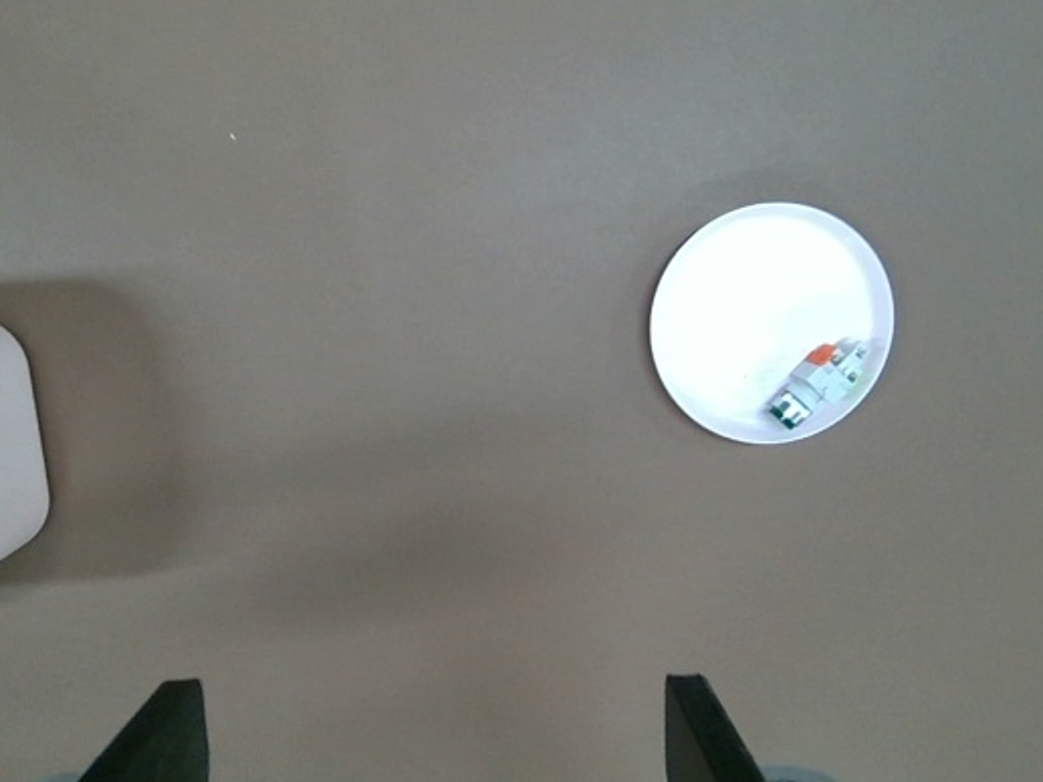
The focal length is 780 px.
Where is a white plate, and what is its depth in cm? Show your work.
Pixel: (775, 283)
Endpoints: (652, 322), (892, 322)
Size in pixels = 892 − 652 = 240 px
Real size ≈ 18.5 cm
Depth = focal length × real size ÷ size in pixels = 780 × 18.5 ÷ 240 = 60.1 cm
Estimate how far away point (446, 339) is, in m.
0.628
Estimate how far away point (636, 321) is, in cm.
62.0
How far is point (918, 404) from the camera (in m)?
0.621
